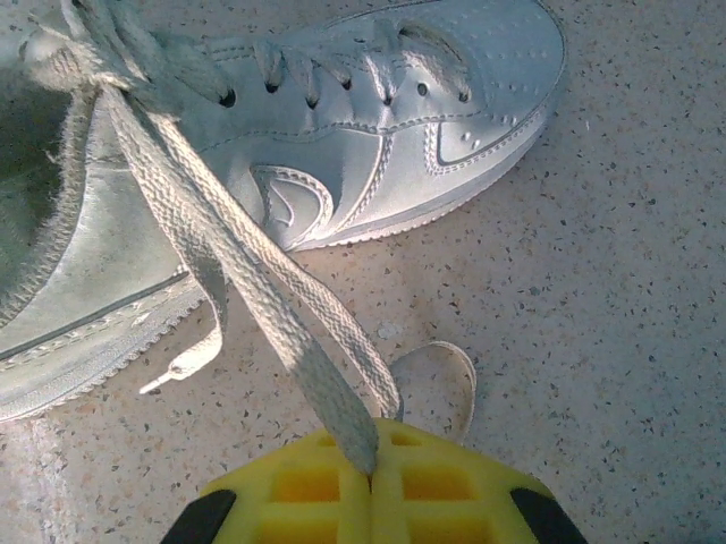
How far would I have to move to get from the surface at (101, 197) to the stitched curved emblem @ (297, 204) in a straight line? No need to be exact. 2 in
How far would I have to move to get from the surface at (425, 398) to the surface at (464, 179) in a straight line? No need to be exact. 4 in
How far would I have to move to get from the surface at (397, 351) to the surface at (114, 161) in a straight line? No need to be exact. 5 in
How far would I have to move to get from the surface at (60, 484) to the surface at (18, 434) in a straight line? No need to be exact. 1 in
